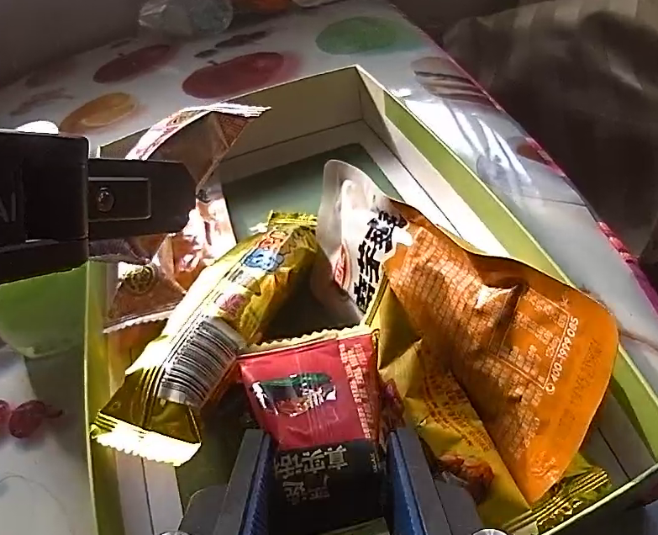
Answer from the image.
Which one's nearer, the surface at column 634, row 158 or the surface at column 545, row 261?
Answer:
the surface at column 545, row 261
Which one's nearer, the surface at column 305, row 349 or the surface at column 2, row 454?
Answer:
the surface at column 305, row 349
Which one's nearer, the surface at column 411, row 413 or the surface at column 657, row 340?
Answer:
the surface at column 411, row 413
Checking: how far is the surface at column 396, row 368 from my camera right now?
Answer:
13.2 cm
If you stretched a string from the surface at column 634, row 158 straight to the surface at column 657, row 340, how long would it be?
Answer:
38.5 cm
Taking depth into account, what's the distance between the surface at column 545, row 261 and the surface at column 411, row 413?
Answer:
6.4 cm
